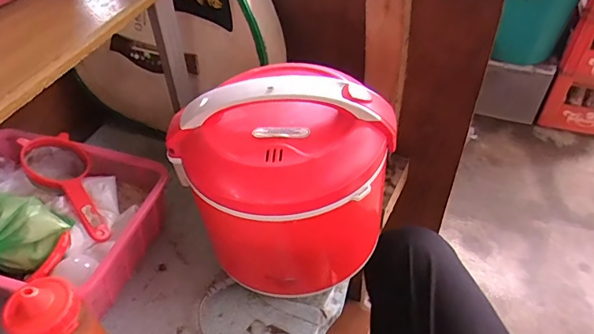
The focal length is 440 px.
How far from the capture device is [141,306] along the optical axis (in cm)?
56.2

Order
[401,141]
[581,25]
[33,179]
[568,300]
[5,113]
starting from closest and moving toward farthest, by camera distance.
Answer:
[5,113] → [33,179] → [401,141] → [568,300] → [581,25]

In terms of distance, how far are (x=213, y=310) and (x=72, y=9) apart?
1.259 ft

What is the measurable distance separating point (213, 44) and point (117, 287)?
0.357m

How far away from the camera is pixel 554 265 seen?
60.35 inches

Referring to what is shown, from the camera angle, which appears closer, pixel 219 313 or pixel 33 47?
pixel 33 47

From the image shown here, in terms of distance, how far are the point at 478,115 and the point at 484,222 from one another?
579 mm

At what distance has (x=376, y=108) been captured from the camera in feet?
1.486

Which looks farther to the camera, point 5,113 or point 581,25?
point 581,25

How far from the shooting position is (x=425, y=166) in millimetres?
779

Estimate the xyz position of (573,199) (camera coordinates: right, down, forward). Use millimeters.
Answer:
(1091, 130, 1783)

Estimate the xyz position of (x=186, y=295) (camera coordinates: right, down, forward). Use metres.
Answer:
(-0.144, 0.166, 0.568)

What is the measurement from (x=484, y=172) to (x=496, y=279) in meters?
0.492

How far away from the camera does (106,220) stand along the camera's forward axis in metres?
0.559

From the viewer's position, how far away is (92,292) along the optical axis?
1.626 ft

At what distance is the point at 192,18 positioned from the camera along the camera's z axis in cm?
62.5

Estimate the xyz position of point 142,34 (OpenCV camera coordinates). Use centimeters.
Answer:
(-23.4, -20.2, 67.0)

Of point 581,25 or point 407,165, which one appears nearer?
point 407,165

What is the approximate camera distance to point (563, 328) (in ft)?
4.431

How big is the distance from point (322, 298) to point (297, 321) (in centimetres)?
4.3

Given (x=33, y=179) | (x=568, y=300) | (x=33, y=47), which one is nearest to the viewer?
(x=33, y=47)

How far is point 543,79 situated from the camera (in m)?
1.838

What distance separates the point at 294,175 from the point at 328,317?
8.99 inches
